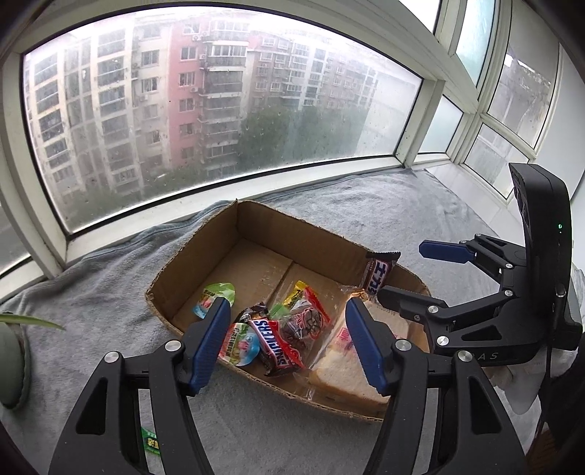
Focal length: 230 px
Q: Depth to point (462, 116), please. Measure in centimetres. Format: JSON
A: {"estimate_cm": 78.2}
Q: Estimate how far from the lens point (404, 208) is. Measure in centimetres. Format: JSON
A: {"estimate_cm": 44.7}
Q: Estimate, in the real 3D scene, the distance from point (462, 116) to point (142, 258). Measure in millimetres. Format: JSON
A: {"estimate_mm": 1425}
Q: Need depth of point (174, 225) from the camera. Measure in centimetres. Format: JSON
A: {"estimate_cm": 28.8}
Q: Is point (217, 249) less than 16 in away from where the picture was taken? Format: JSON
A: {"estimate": true}
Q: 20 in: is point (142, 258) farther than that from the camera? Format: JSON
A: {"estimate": false}
